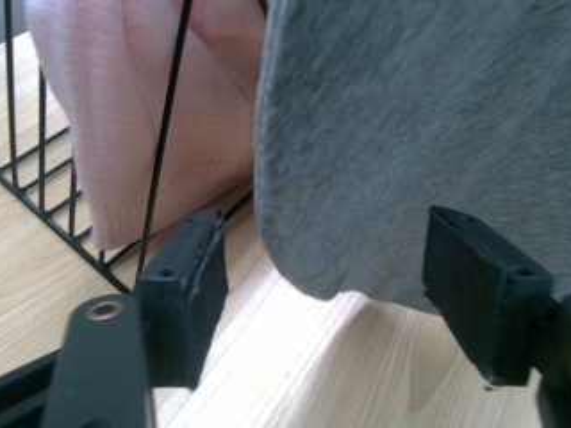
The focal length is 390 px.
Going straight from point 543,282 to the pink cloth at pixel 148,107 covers 15.7 centimetres.
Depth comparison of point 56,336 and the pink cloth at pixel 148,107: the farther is point 56,336.
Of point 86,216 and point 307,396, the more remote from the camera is point 86,216.
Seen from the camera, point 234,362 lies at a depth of 21.6 centimetres.
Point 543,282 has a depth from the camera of 6.6 centimetres.
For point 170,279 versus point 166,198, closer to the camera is point 170,279.
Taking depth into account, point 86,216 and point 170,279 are 22.6 centimetres apart.
